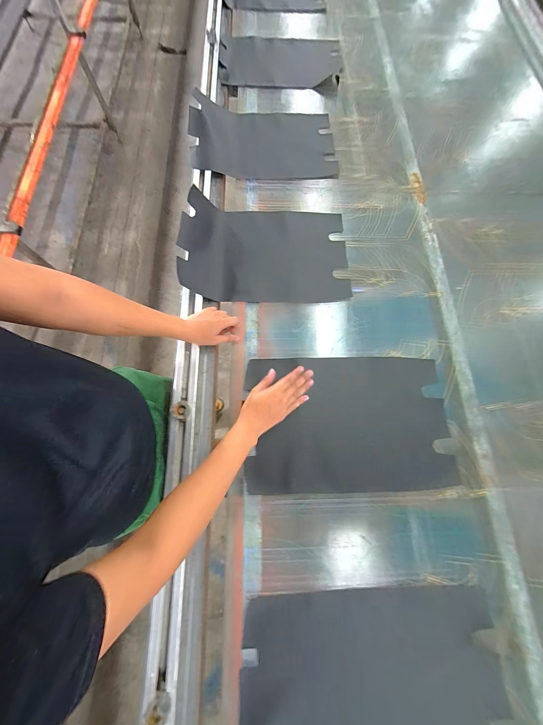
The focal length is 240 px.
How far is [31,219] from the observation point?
1468 millimetres

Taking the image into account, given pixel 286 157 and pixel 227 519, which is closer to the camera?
pixel 227 519

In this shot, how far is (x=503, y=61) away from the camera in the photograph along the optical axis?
0.97 metres

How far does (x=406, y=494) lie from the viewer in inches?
20.63

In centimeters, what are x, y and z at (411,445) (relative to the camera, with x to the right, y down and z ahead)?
(33.1, 19.7, 57.5)

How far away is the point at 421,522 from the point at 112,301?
73.3 cm

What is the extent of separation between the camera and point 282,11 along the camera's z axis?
1003 millimetres

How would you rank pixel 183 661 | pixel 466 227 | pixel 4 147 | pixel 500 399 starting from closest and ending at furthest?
pixel 183 661
pixel 500 399
pixel 466 227
pixel 4 147

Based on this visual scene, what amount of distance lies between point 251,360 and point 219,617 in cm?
51.2

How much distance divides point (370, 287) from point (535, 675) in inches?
33.15

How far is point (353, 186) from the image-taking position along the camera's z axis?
782mm

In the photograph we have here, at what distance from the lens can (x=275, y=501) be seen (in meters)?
0.52

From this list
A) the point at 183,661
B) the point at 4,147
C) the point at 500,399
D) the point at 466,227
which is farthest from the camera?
the point at 4,147

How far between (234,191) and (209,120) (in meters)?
0.26

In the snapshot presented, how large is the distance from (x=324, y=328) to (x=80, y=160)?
2086 millimetres

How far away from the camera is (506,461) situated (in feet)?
1.82

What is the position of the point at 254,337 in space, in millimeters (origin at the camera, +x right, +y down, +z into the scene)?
(-44, -65, 634)

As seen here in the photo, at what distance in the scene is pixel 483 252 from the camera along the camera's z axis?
2.367ft

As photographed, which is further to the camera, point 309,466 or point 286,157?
point 286,157

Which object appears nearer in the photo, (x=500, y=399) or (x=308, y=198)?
(x=500, y=399)

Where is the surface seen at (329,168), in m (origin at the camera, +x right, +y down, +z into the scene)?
(0.189, -0.631, 0.792)

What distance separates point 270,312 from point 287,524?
50.2cm

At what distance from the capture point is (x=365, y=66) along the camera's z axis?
0.94 m
